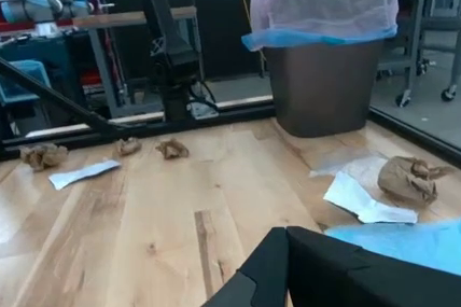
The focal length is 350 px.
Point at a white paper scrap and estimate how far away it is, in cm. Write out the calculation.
Position in the image: (347, 194)
Endpoints: (330, 184), (399, 222)
Size in the image = sqrt((399 - 330)^2 + (222 - 184)^2) = 79 px
Actual size: about 9.2 cm
Distance from the camera = focal length * actual size / size in the image = 350 * 9.2 / 79 = 40.8 cm
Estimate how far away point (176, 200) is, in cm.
47.3
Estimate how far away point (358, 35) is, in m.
0.527
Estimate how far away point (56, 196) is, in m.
0.521
